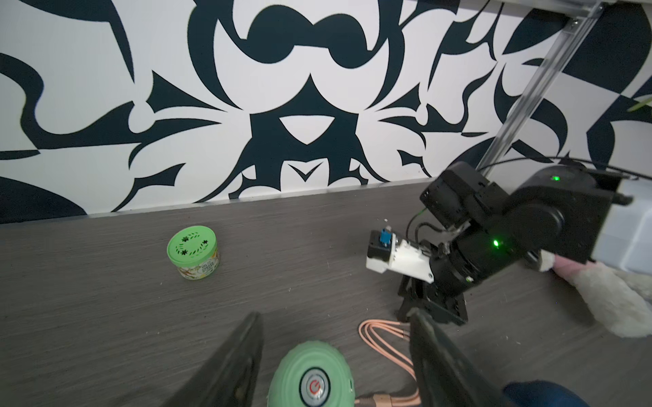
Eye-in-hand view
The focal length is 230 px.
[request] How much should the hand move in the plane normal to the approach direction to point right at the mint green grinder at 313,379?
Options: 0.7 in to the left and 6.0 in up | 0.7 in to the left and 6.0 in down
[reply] 0.7 in to the left and 6.0 in down
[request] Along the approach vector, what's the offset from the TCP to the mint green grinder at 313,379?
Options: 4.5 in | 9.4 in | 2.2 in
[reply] 2.2 in
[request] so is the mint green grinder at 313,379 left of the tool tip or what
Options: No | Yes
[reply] Yes
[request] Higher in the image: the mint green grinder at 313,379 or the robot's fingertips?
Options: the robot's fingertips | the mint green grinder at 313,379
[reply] the robot's fingertips
